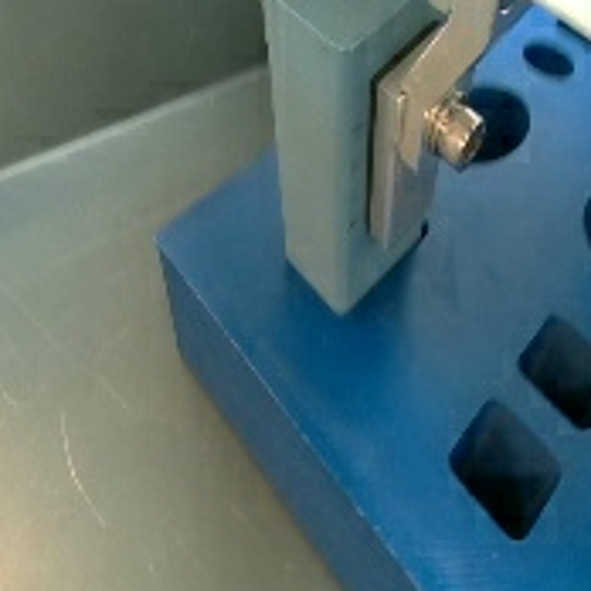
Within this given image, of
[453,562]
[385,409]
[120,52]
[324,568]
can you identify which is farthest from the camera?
[120,52]

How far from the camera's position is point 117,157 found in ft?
0.868

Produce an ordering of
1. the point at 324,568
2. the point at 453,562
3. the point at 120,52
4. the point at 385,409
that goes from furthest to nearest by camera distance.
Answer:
the point at 120,52
the point at 324,568
the point at 385,409
the point at 453,562

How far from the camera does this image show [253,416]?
6.42 inches

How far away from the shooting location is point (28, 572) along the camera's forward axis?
0.172 m

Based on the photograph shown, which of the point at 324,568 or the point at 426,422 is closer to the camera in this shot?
the point at 426,422

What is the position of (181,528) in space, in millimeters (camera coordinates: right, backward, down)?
(-37, -178, 57)

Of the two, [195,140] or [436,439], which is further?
[195,140]

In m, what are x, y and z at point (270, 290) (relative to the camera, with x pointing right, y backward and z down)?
(-0.007, -0.157, -0.001)

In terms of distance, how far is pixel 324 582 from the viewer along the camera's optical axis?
6.68 inches

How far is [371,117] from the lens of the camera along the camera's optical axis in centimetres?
11.3

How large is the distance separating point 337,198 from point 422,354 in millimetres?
46

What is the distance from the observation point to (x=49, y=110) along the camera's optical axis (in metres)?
0.260

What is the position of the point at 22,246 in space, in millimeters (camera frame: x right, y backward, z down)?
(-118, -236, -16)

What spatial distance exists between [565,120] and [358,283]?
0.109m

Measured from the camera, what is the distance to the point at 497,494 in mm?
156

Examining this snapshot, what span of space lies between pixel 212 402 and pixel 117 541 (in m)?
0.046

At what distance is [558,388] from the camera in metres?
0.166

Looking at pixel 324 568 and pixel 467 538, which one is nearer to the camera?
pixel 467 538

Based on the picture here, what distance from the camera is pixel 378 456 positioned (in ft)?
0.437

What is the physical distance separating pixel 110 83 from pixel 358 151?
0.635ft

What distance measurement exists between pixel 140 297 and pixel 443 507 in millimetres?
144

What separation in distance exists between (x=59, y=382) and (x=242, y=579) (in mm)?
90
